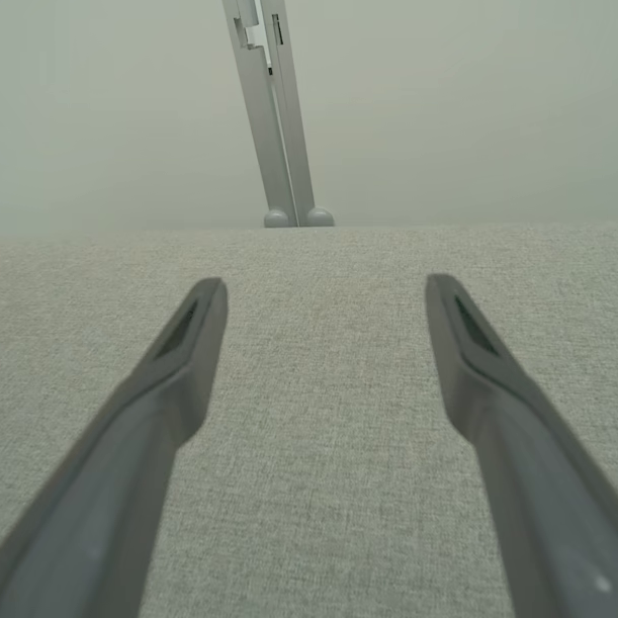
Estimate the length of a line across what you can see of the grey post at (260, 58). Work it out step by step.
True span ≈ 7.6 cm
Opposite edges: (235, 63), (292, 52)
Span in the image = √((292 - 235)² + (63 - 52)²) = 58 px
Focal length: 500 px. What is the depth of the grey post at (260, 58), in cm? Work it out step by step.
Depth = focal length · true span / span in the image = 500 · 7.6 / 58 = 65.5 cm
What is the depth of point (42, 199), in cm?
85.2
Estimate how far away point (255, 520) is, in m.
0.191
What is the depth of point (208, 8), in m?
0.617
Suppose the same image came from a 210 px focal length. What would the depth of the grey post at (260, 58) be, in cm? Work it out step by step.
Depth = focal length · true span / span in the image = 210 · 7.6 / 58 = 27.5 cm
